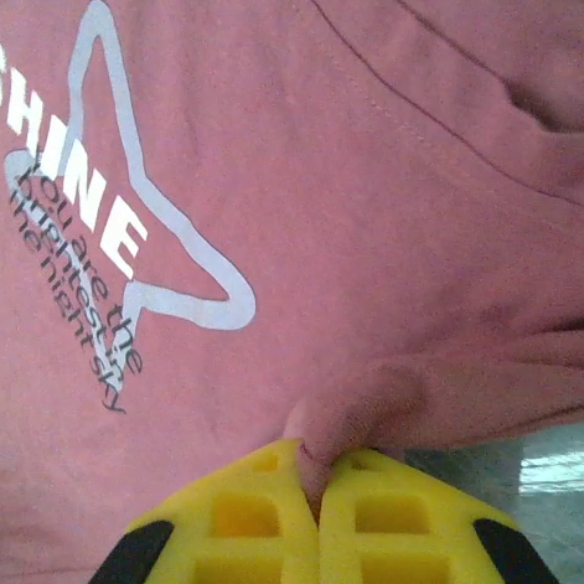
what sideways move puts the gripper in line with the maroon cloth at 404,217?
2.3 centimeters right.
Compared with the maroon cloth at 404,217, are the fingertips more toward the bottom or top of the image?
Bottom.
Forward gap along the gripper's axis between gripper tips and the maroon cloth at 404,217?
~5.9 centimeters.
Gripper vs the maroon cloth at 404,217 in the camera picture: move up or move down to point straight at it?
Up.
